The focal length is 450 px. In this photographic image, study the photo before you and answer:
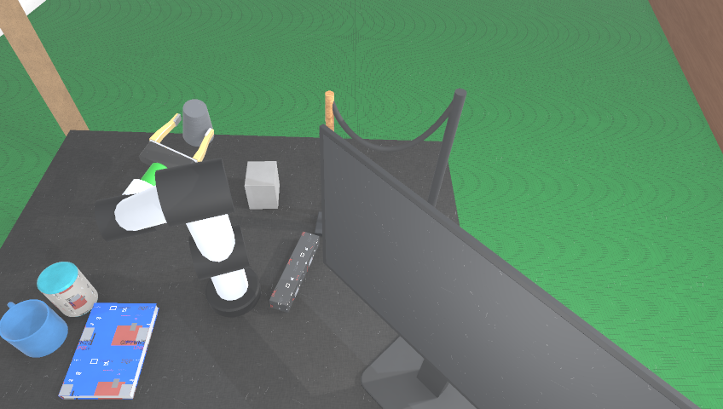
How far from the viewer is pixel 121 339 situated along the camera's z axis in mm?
919

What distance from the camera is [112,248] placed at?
107.7 cm

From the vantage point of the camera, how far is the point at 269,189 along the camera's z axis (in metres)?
1.116

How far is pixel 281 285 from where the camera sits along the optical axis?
996 millimetres

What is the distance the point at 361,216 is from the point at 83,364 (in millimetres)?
642

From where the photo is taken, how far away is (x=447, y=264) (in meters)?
0.590

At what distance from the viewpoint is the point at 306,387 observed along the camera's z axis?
2.945 feet

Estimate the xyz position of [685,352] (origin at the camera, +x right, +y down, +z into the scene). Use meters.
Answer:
(1.359, 0.620, 1.905)

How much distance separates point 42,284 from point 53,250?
8.15 inches

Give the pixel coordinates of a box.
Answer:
(262,184)

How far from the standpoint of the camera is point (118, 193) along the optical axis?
1181 mm

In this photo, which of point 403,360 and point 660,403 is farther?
point 403,360

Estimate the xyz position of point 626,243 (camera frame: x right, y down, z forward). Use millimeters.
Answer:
(1310, 192, 2250)

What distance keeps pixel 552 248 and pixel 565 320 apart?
1.870 metres

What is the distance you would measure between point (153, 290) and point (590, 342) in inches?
34.98

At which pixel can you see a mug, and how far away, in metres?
(30, 322), 0.938 metres

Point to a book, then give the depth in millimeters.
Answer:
[110,352], 901 millimeters

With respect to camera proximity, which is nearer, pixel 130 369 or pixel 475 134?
pixel 130 369

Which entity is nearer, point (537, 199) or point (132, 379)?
point (132, 379)

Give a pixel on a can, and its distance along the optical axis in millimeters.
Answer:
(67,289), 894 millimeters

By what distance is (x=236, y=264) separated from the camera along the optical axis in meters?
0.860
